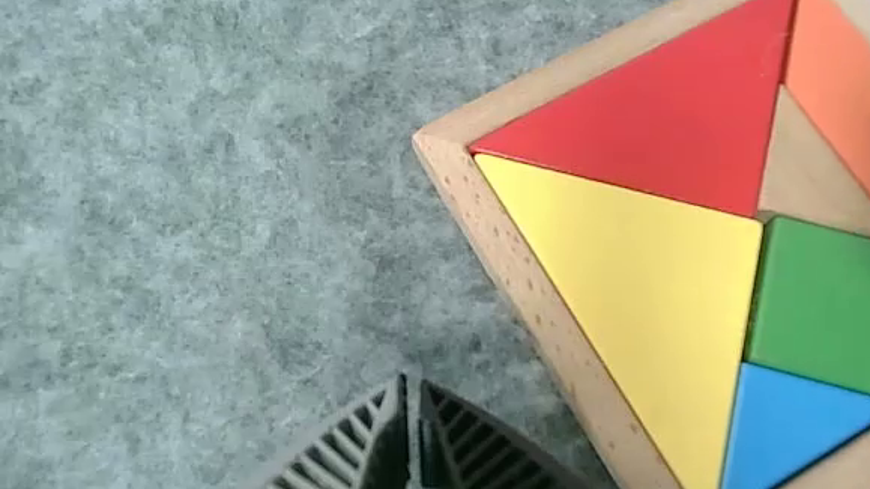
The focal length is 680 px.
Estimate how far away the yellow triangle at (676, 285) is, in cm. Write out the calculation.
Physical size ≈ 4.7 cm
Endpoints: (589, 341), (760, 232)
Apparent size = √((760 − 589)² + (341 − 232)²) = 203 px
Distance from the camera = focal length × physical size ÷ apparent size = 680 × 4.7 ÷ 203 = 15.7 cm
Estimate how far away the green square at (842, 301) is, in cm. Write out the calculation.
Physical size ≈ 3.5 cm
Endpoints: (823, 381), (858, 236)
Apparent size = √((858 − 823)² + (381 − 236)²) = 149 px
Distance from the camera = focal length × physical size ÷ apparent size = 680 × 3.5 ÷ 149 = 16.0 cm
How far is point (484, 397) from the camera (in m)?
0.15
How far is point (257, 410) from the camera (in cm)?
15.5
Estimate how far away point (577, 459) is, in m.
0.15
